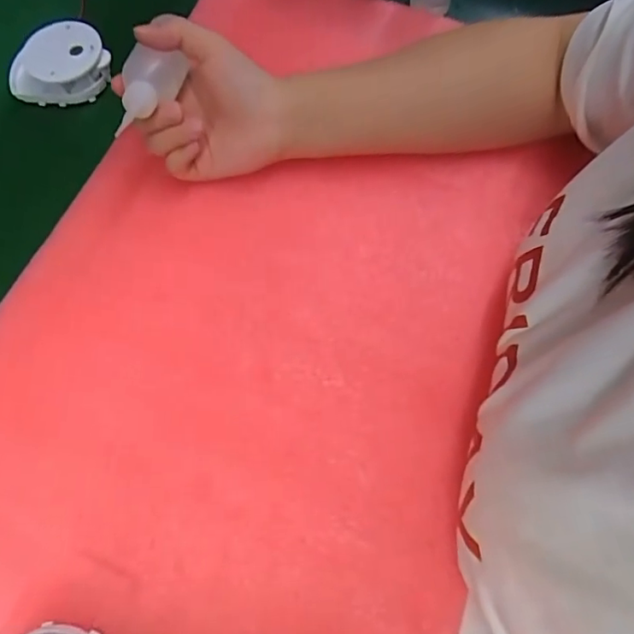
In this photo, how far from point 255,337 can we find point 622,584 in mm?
233

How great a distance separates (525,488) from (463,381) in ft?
0.362

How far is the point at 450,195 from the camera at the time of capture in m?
0.387

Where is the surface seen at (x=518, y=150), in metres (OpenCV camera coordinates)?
(0.154, -0.127, 0.396)

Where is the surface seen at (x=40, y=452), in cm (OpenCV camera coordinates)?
(-16.9, 8.2, 32.5)

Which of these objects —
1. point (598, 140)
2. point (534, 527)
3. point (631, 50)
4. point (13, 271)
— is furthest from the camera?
point (13, 271)

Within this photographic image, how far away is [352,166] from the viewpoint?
38.4 cm

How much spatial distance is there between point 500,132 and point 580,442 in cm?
25.0

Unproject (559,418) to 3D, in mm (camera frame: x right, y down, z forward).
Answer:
(107, 44, 239)

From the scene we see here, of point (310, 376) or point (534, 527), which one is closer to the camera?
point (534, 527)

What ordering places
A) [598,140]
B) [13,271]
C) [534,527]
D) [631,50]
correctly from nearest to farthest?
[534,527] → [631,50] → [598,140] → [13,271]

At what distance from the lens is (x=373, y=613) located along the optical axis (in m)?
0.305

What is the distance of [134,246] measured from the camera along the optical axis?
36.5 cm

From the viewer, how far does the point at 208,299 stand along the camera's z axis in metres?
0.363

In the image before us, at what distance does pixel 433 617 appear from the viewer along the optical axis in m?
0.303

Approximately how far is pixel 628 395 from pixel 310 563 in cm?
19.3

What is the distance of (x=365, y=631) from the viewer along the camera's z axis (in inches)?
11.88

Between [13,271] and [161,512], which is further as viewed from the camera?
[13,271]

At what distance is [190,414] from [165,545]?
74 mm

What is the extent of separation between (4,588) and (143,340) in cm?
15.5

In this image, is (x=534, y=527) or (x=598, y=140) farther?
(x=598, y=140)

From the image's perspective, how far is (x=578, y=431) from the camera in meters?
0.227

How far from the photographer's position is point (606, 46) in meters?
0.308
